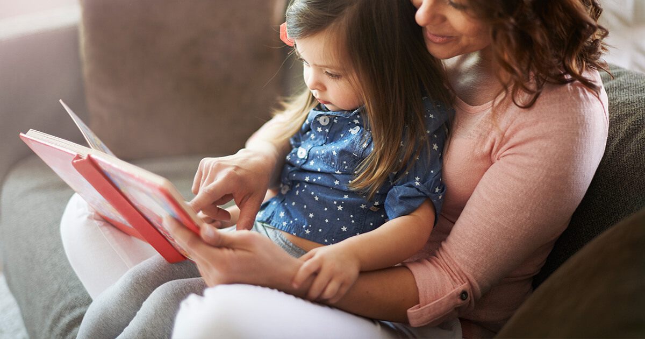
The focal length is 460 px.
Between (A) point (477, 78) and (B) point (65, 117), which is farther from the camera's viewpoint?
(B) point (65, 117)

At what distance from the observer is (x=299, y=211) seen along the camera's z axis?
849 millimetres

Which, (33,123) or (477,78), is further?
(33,123)

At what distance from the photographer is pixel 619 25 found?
4.07 feet

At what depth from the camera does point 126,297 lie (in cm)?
74

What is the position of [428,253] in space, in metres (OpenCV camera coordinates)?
(0.18, 0.15, 0.80)

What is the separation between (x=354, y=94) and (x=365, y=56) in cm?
7

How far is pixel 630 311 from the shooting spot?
15.7 inches

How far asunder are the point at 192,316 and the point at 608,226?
0.62 metres

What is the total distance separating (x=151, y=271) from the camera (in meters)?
0.76

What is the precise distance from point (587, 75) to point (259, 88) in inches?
38.5

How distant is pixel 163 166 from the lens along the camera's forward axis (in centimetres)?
140

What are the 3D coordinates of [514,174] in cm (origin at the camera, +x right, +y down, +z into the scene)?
(26, 1, 62)

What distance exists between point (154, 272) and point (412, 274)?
42cm

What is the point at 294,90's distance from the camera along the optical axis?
1377 millimetres

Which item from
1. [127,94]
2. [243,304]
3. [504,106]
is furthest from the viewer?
[127,94]

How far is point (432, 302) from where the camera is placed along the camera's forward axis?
26.0 inches

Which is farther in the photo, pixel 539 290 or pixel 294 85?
pixel 294 85

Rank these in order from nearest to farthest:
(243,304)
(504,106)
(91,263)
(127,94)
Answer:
(243,304)
(504,106)
(91,263)
(127,94)

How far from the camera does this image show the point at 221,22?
4.52 ft

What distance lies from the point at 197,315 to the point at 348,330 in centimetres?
19

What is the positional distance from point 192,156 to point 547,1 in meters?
1.14

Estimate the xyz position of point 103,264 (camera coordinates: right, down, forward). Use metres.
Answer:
(-0.40, 0.17, 0.84)
